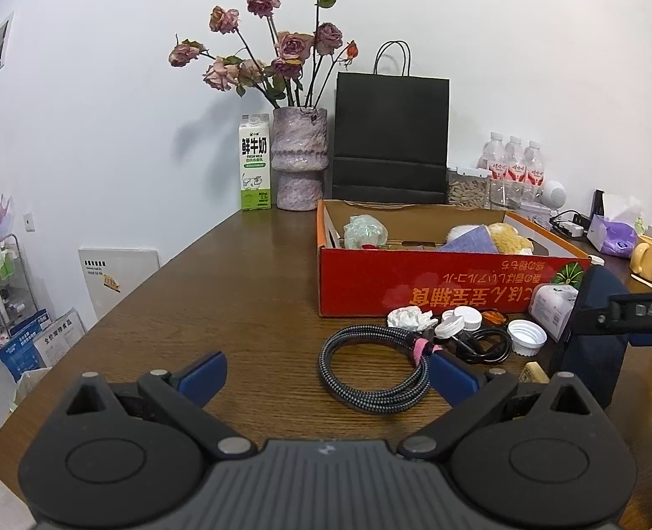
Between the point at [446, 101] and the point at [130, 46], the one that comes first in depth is the point at [446, 101].
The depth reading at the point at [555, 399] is 6.8 centimetres.
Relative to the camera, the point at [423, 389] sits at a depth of 20.7 centimetres.
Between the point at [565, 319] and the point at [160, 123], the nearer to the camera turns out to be the point at [565, 319].
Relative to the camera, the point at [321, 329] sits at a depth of 29.5 centimetres.
